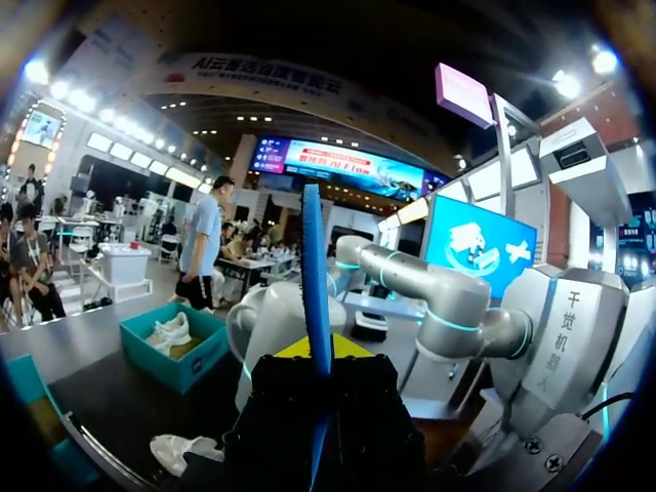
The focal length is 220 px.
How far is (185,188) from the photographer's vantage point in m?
5.571

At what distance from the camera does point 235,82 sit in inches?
144.12

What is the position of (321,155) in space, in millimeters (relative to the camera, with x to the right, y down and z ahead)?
(-150, -2844, 6013)

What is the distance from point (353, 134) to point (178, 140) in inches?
214.68

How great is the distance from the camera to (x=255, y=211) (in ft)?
20.371

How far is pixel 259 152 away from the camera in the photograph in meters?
6.131

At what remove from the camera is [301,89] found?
3863 millimetres

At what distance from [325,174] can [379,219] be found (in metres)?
2.094

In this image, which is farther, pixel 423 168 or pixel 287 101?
pixel 423 168

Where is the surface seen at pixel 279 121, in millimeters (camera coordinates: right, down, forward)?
(-1340, -3689, 5290)

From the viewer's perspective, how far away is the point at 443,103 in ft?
4.837

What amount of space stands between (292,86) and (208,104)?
8.392 feet

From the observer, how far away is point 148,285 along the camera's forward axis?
1.213 m

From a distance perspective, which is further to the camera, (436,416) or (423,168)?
(423,168)

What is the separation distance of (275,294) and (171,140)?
7.397 metres

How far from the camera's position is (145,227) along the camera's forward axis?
4088mm

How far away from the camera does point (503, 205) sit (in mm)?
1520

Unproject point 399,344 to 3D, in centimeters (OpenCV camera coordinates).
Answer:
(114.5, 147.7, 305.4)

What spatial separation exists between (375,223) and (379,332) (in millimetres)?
3846

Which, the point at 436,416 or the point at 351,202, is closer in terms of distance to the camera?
the point at 436,416

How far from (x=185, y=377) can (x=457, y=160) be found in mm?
5257

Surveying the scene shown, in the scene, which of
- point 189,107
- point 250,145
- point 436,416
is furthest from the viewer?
point 250,145

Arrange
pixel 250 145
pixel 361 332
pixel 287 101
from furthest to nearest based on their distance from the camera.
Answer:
pixel 250 145 → pixel 287 101 → pixel 361 332
